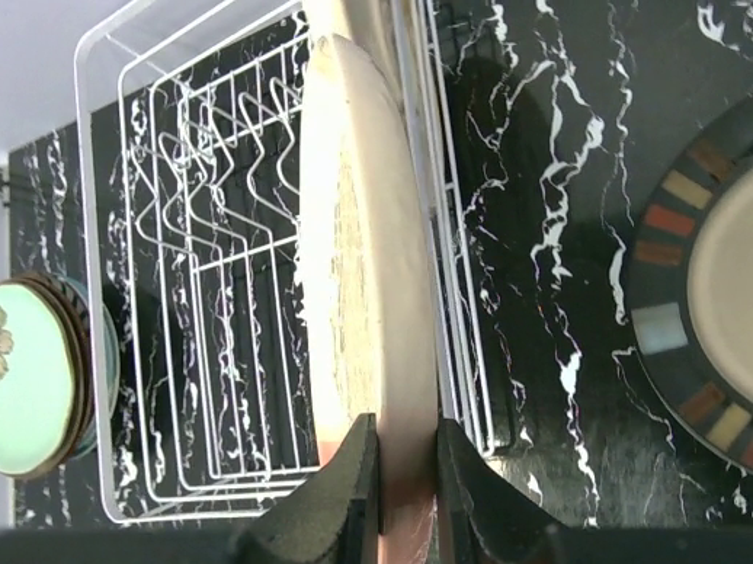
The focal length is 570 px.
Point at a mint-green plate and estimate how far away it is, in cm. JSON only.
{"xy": [13, 381], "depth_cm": 60.7}
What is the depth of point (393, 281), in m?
0.126
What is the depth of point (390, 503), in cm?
13.1
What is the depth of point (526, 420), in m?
0.397
